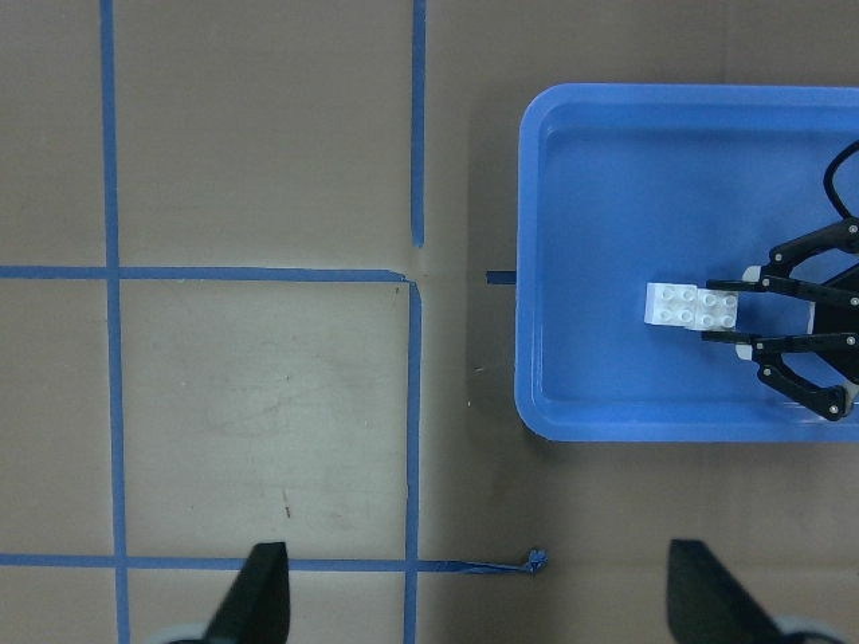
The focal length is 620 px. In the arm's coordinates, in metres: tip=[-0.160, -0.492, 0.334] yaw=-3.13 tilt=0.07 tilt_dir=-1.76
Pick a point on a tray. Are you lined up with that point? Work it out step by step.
Tray: at (538, 269)
Spot straight below the gripper: (446, 376)
Error right in the image ≈ 0.075 m
Error up in the image ≈ 0.085 m
Image right, in the arm's axes = (cos(yaw), sin(yaw)) = (cos(-3.13), sin(-3.13)) = (-1.000, -0.012)
Image up, in the arm's axes = (-sin(yaw), cos(yaw)) = (0.012, -1.000)
Move = error right × image right + error up × image up = 0.075 × (-1.000, -0.012) + 0.085 × (0.012, -1.000) = (-0.074, -0.086) m
Goal = tip + move = (-0.160, -0.492) + (-0.074, -0.086) = (-0.234, -0.578) m
Distance to move = √((-0.074)² + (-0.086)²) = 0.113 m
Lined up (within 0.02 m)? 0.113 ≥ 0.02, so no
